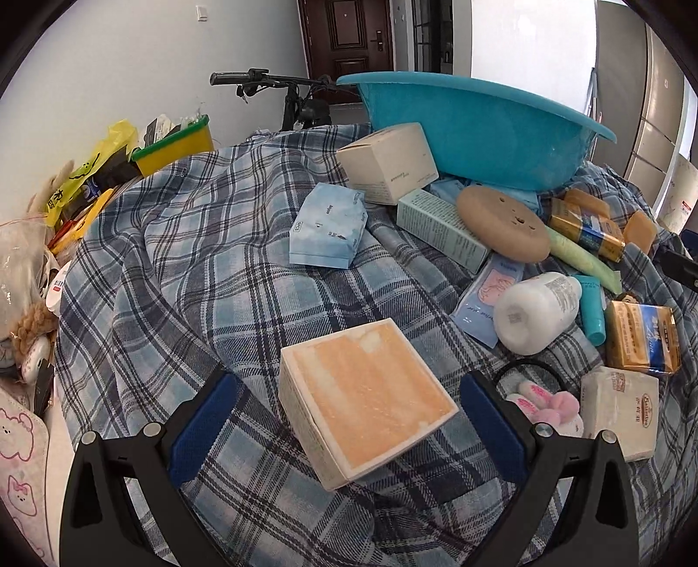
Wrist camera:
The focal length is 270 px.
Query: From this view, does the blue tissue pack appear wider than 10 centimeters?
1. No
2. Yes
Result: 1
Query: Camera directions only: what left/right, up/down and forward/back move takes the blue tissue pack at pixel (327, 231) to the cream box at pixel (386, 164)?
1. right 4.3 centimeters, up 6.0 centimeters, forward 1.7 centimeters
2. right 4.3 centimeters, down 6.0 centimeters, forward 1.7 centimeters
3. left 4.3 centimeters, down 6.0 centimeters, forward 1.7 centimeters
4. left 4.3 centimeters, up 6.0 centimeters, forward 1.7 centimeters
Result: 1
